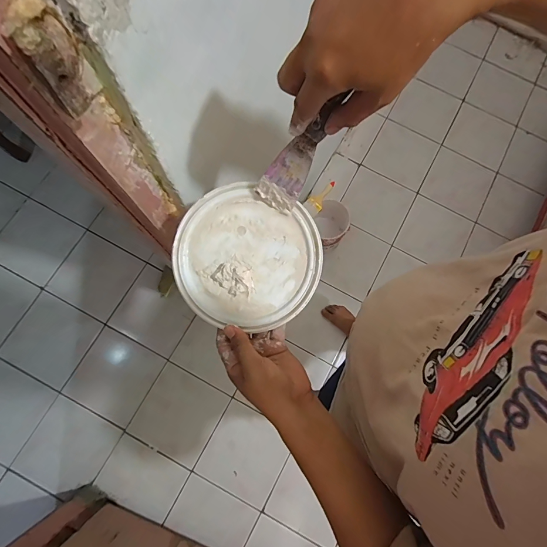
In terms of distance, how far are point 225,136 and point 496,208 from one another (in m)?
1.698

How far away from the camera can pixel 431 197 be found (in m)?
1.606

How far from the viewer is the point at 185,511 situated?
1228 mm

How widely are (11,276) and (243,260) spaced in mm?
1535

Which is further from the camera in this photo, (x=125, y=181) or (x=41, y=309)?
(x=41, y=309)

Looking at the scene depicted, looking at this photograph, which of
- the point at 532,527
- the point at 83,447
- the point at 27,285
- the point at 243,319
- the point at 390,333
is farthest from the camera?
the point at 27,285

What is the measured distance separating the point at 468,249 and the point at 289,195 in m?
1.378

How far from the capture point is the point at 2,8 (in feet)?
0.667

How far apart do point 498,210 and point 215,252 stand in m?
1.778

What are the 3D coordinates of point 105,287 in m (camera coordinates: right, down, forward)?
(-0.738, 0.066, 1.487)

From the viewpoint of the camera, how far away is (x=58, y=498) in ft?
4.127

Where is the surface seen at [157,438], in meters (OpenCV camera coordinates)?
(-0.454, 0.650, 1.300)

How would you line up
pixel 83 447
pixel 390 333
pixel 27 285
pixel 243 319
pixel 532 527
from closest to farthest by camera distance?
1. pixel 532 527
2. pixel 390 333
3. pixel 243 319
4. pixel 83 447
5. pixel 27 285

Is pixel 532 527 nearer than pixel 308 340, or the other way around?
pixel 532 527

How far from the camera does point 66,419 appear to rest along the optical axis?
1331mm

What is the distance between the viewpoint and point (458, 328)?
0.968ft

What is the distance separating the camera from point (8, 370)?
4.507 ft

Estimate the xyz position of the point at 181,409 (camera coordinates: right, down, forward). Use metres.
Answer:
(-0.368, 0.549, 1.329)

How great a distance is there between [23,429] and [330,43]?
1.664 m

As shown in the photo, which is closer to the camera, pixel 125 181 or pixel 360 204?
pixel 125 181

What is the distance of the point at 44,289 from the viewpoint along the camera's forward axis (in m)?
1.471

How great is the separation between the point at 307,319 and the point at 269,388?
3.513ft

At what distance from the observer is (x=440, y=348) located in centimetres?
30.1
